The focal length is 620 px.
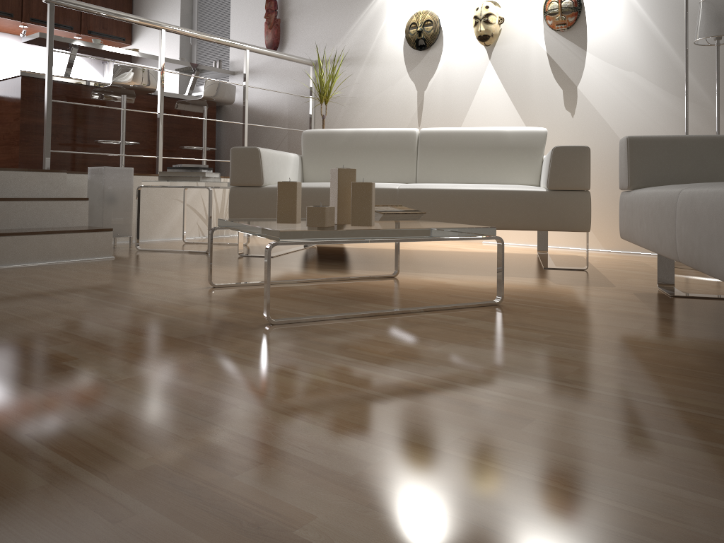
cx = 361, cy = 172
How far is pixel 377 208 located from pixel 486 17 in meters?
2.47

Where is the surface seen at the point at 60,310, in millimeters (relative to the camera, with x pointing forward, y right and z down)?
(1797, -875, 401)

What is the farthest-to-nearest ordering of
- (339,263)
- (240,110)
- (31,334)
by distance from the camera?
(240,110)
(339,263)
(31,334)

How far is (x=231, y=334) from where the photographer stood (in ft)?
5.03

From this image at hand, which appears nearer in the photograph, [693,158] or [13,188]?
[693,158]

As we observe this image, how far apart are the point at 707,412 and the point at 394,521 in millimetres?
644

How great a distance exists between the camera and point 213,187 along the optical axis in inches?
158

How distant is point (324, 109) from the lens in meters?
5.36

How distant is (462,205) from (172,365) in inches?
73.8

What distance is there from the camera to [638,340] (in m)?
1.53

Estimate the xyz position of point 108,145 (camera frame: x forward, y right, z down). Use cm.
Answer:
(528, -216, -23)

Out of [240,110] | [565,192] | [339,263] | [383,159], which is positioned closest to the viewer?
[565,192]

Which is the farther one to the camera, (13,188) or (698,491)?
(13,188)

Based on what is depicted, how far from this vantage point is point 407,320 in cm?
173

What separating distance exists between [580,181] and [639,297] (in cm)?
74

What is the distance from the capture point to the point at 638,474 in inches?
31.5

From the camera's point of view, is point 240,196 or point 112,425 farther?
point 240,196

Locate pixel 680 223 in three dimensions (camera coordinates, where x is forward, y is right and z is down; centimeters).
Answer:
(152, 78, 12)

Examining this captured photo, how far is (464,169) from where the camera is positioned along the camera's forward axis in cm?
352

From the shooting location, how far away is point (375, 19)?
16.6 ft

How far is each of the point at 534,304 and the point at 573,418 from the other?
1.04 m

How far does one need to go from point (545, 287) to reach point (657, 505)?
66.4 inches

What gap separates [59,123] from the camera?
4952mm
